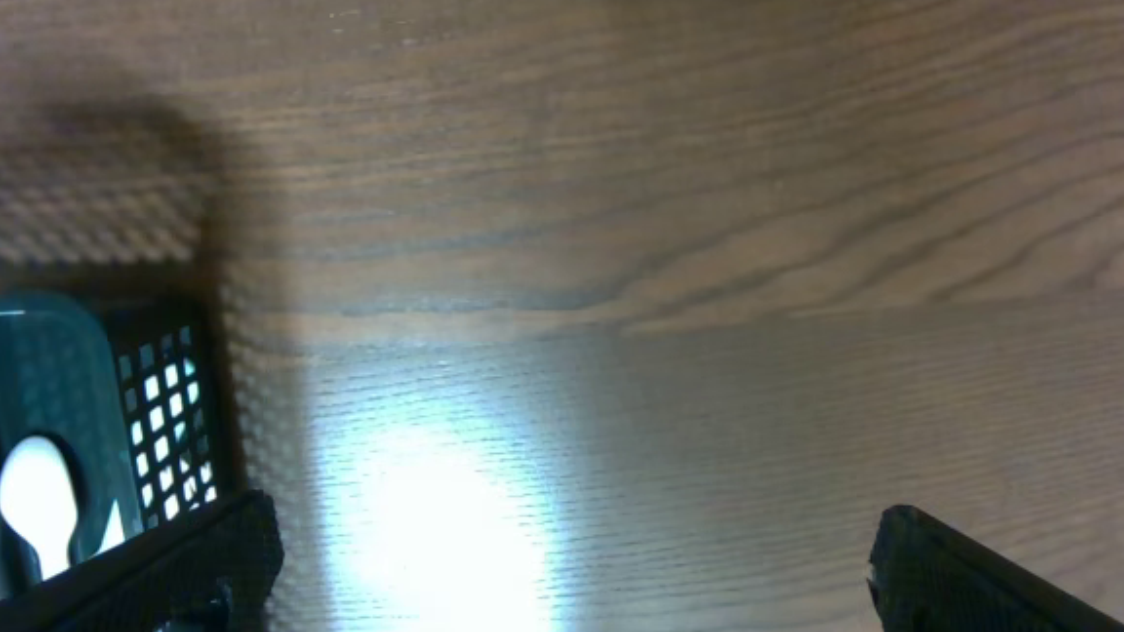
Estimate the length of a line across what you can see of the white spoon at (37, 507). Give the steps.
Actual size ≈ 3.3 cm
Edges: (8, 523), (73, 490)
Size in the image = √((73 - 8)² + (523 - 490)²) = 73 px
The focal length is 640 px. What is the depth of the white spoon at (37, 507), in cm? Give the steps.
Depth = focal length · actual size / size in the image = 640 · 3.3 / 73 = 28.9 cm
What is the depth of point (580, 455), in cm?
30.5
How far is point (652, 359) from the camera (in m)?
0.30
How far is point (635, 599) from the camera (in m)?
0.32
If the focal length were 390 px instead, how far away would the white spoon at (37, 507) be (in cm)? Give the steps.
Depth = focal length · actual size / size in the image = 390 · 3.3 / 73 = 17.6 cm
